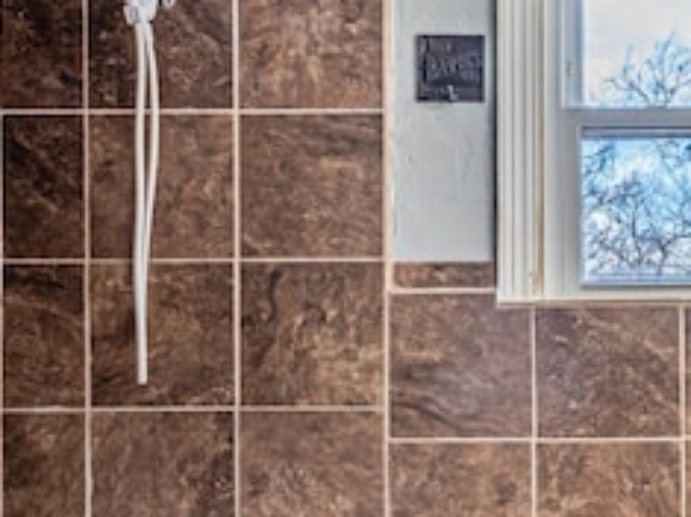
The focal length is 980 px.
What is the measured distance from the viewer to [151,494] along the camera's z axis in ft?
6.10

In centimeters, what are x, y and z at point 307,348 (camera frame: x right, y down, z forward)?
(-6, 17, 184)

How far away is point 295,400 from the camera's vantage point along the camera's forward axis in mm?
1835

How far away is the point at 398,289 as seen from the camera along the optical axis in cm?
185

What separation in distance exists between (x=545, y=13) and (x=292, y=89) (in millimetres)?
496

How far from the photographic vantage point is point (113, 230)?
75.2 inches

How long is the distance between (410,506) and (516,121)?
2.46ft

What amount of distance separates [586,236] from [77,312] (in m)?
0.97

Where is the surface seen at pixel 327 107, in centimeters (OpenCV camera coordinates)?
(-2, -28, 186)

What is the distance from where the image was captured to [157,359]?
1873 mm

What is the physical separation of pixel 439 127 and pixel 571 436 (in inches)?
25.0

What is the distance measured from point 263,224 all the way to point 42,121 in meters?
0.45

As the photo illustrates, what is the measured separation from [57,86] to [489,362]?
37.4 inches

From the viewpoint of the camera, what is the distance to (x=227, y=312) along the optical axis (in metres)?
1.86

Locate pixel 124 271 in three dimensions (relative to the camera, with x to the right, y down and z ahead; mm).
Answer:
(-397, 30, 1904)

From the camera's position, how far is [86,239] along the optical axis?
1.92 meters

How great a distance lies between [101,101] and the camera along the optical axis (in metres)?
1.93

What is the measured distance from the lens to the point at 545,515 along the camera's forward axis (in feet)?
5.79
